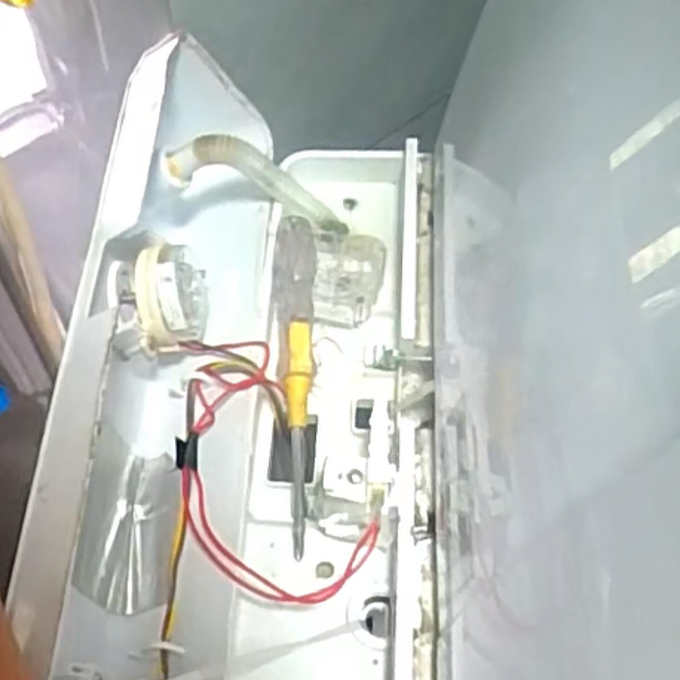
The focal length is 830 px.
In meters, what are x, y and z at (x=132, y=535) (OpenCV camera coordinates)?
(-0.112, 0.106, 0.441)

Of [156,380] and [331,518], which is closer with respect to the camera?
[331,518]

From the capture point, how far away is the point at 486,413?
440 millimetres

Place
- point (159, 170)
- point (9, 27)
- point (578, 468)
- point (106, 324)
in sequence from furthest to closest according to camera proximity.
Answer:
point (9, 27), point (159, 170), point (578, 468), point (106, 324)

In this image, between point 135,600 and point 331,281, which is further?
point 331,281

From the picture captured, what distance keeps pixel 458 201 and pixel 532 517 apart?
196mm

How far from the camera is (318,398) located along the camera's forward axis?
0.468m

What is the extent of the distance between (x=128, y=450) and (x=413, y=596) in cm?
18.0

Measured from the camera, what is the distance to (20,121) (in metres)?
1.471

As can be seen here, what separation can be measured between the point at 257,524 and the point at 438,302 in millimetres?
157

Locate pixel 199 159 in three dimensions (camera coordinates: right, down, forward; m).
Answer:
(-0.083, -0.107, 0.492)

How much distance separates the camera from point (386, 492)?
38.8 cm

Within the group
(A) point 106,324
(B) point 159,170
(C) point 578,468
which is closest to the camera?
(A) point 106,324

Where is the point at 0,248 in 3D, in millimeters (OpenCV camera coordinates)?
(-258, -70, 623)

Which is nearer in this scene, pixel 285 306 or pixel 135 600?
pixel 135 600

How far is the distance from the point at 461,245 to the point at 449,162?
0.182 feet

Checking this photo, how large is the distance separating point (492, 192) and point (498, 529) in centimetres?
20.6

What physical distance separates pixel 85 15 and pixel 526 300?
0.770 metres

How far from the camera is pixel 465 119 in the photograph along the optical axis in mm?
486

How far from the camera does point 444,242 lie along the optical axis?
480 millimetres

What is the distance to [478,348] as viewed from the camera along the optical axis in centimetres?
45.8

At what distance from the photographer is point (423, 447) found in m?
0.419

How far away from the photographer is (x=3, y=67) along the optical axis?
1.406 meters
